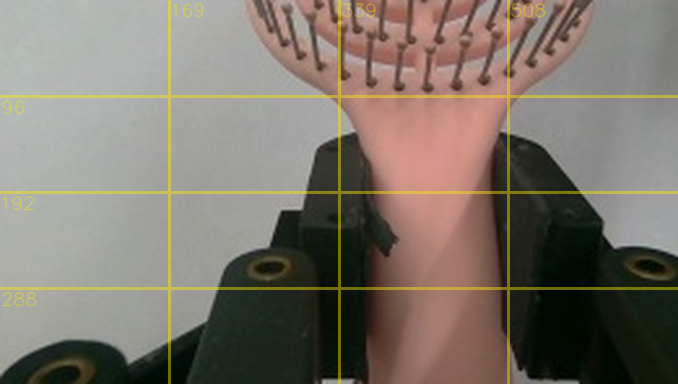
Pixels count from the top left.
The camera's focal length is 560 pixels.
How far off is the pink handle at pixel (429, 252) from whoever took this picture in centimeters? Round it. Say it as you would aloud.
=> Nine centimetres.
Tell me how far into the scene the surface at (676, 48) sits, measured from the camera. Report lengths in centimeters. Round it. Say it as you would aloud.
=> Twenty-five centimetres.
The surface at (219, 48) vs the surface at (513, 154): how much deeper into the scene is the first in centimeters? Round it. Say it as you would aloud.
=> Eighteen centimetres.
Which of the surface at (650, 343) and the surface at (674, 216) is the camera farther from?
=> The surface at (674, 216).
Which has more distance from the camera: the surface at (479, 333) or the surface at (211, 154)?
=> The surface at (211, 154).
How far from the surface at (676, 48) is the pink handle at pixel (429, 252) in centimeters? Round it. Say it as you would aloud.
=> Twenty-two centimetres.
